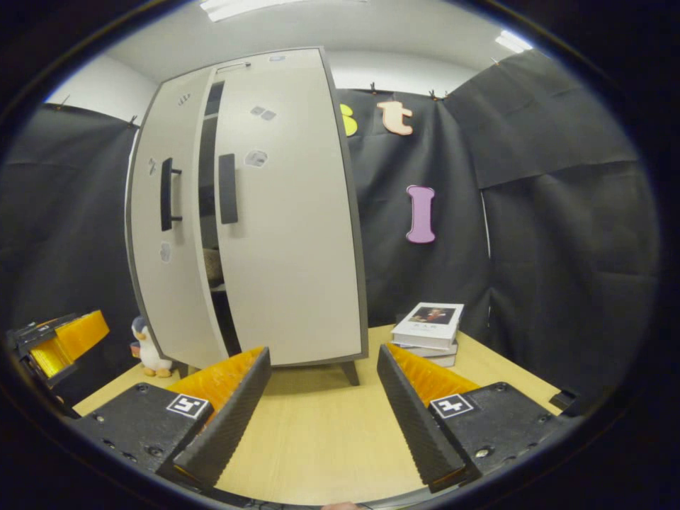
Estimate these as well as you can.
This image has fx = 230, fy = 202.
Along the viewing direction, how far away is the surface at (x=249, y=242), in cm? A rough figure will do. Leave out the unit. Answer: 38
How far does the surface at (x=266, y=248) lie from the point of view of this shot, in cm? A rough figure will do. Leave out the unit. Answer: 39
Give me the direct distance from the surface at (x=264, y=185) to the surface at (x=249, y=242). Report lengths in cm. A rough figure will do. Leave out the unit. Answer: 12
